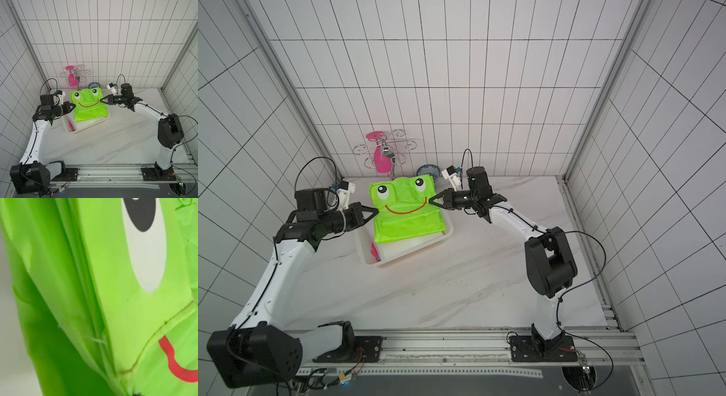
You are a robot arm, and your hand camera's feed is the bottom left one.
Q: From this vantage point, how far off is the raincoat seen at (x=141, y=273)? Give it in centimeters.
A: 10.8 cm
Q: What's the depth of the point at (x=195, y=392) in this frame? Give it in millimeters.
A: 149 mm
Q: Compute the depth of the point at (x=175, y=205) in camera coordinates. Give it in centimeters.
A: 16.4 cm
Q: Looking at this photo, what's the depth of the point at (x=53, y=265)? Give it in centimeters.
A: 8.7 cm
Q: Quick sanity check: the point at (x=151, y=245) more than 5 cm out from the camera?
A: yep
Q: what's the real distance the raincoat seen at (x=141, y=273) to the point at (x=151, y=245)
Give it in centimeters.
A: 1.9 cm
